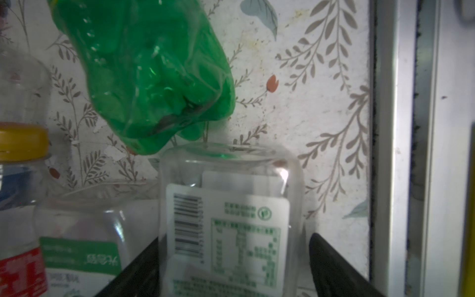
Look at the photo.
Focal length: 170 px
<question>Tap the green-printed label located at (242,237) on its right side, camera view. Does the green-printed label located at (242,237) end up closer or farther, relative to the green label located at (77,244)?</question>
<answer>Closer.</answer>
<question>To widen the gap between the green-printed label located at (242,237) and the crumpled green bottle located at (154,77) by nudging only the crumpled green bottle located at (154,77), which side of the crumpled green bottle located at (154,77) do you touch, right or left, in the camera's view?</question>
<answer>Right.</answer>
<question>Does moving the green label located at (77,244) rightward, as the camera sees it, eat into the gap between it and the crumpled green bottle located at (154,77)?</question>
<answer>Yes.</answer>
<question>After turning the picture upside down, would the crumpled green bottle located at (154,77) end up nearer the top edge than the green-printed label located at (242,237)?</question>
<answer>No.</answer>
